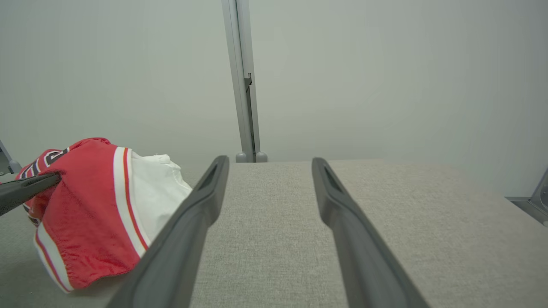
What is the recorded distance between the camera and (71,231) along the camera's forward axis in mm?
180

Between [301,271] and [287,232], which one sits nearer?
[301,271]

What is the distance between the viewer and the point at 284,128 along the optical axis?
2.216 ft

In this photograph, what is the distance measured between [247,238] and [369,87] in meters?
0.553

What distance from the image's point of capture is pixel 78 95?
2.173 feet

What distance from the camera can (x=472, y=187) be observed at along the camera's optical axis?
313 millimetres

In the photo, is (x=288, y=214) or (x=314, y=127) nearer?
(x=288, y=214)

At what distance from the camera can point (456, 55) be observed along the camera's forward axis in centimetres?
54.5

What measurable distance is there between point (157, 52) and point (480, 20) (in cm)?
87.2

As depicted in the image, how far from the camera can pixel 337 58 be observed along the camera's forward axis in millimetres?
570

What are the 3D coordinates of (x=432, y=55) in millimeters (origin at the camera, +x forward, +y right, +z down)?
(550, 431, -261)

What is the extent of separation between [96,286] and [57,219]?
0.247 feet

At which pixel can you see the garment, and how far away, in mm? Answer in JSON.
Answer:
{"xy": [85, 205], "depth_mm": 184}

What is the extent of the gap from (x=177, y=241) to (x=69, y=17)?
0.845m

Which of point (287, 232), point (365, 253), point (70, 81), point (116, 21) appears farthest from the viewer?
point (70, 81)

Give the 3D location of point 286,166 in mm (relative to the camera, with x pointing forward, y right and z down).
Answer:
(412, 27, 28)

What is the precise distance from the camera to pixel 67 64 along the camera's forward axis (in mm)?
619

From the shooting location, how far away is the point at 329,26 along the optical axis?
53.6 centimetres
